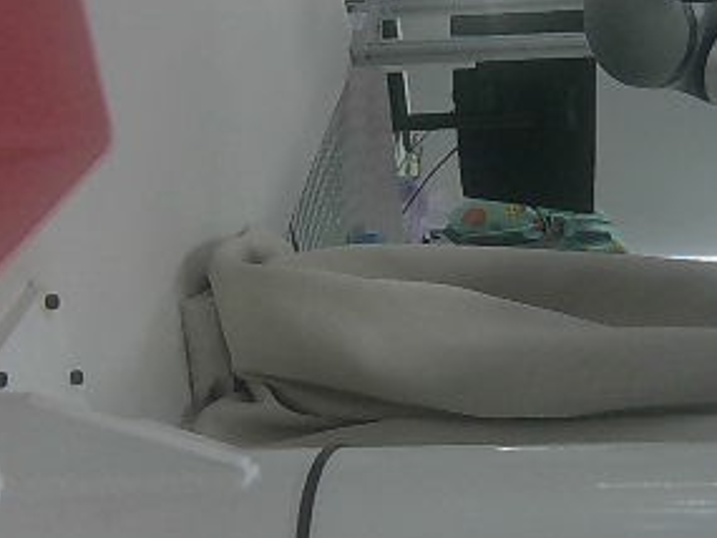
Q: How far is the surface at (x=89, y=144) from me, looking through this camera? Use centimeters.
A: 62.5 cm
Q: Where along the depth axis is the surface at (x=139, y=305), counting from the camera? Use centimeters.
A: 93.1 cm
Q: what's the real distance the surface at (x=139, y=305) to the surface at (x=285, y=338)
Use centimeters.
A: 13.0 cm
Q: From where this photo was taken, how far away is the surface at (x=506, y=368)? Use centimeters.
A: 98.3 cm
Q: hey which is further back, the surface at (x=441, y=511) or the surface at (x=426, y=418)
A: the surface at (x=426, y=418)
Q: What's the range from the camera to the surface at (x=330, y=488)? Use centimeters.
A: 64.0 cm
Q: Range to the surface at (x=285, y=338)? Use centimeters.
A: 99.6 cm
